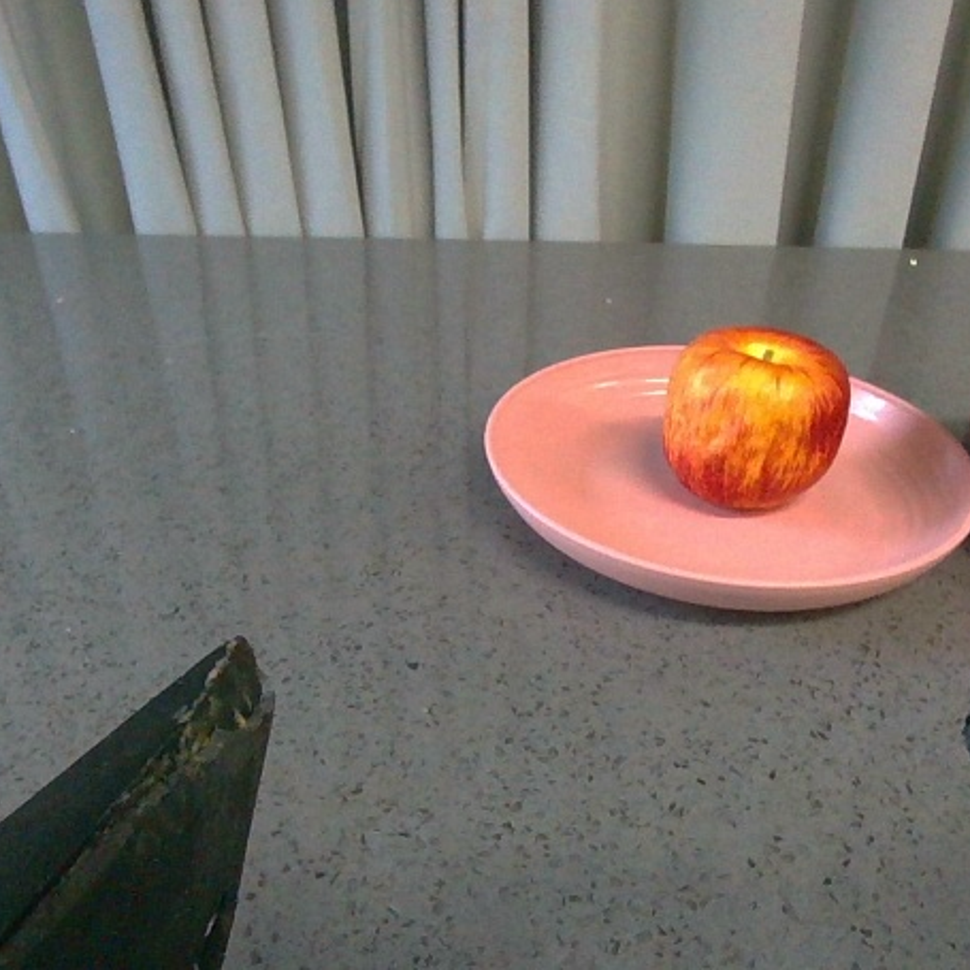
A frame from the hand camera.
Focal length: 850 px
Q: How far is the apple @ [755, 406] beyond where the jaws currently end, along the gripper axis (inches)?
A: 7.6 in.
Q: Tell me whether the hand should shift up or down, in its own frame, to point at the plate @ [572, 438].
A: Down.
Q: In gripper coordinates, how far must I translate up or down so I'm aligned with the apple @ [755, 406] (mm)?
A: 61 mm down.
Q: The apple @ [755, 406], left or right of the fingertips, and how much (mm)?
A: 72 mm to the right.
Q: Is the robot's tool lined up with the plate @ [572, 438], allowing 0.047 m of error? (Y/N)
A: N.
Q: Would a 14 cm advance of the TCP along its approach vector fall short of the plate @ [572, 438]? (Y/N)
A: Y.
